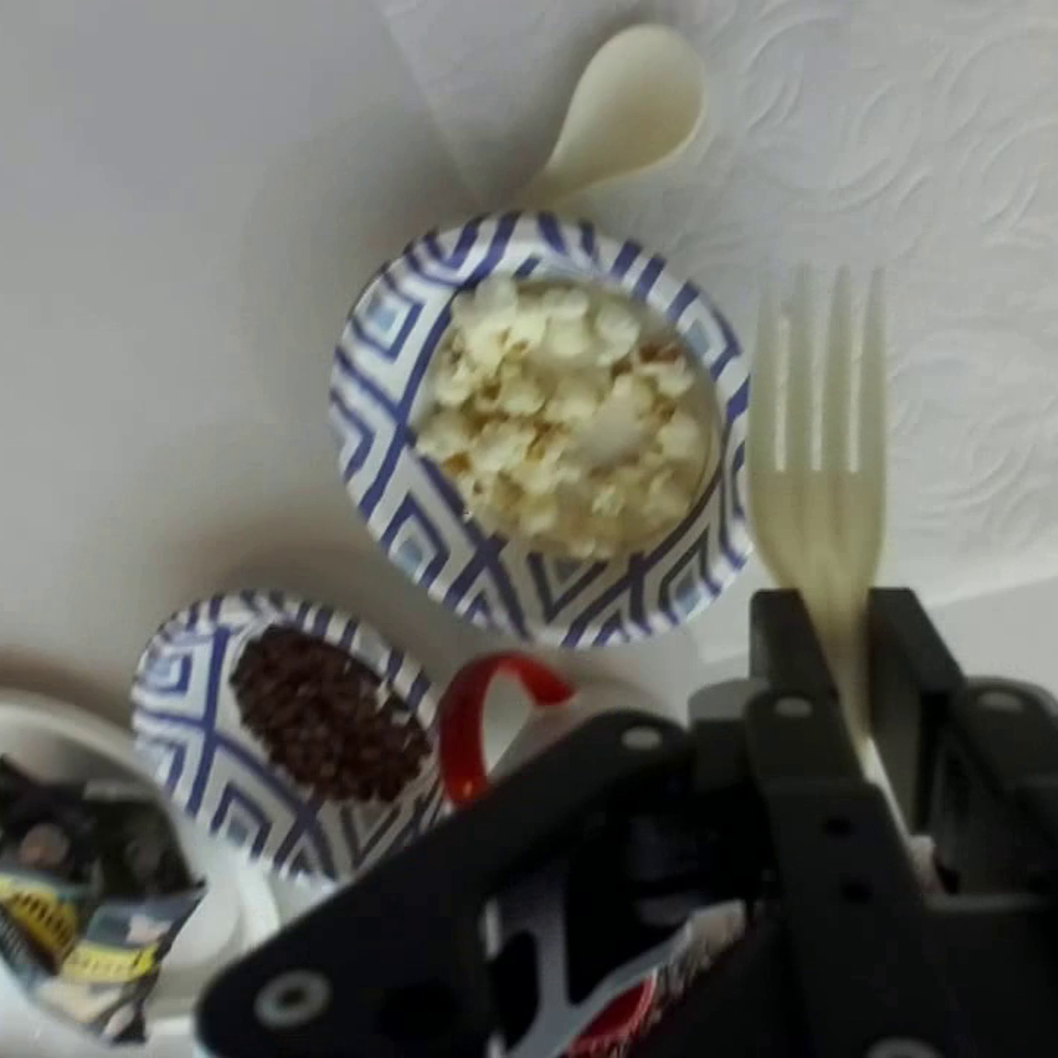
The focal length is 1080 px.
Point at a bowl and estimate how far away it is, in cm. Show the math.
Position in the image: (557, 600)
Edges: (534, 213), (541, 642)
Size in the image = sqrt((541 - 534)^2 + (642 - 213)^2) = 429 px
Real size ≈ 14.4 cm
Distance from the camera = focal length * real size / size in the image = 1080 * 14.4 / 429 = 36.3 cm
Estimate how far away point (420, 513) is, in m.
0.38
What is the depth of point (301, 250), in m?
0.37
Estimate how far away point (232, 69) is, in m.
0.35
